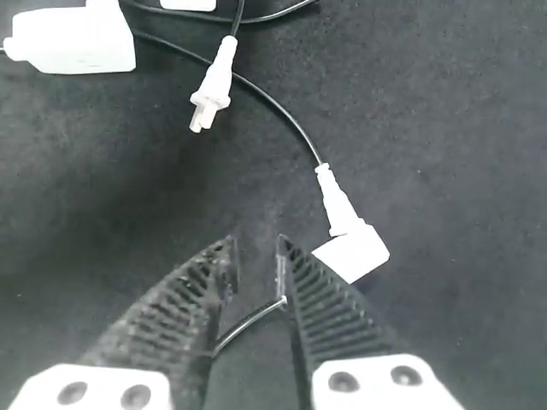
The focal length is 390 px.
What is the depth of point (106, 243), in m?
0.199
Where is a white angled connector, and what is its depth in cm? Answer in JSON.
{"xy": [350, 251], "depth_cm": 18.9}
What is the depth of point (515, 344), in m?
0.222
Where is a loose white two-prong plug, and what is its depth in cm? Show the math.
Location: (212, 85)
Edges: (193, 130), (234, 56)
Size in the image = √((234 − 193)² + (130 − 56)²) = 85 px
Actual size ≈ 4.5 cm
Distance from the camera = focal length × actual size / size in the image = 390 × 4.5 / 85 = 20.6 cm
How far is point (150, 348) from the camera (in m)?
0.084
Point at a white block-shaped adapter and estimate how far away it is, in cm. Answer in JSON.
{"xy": [73, 47], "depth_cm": 17.6}
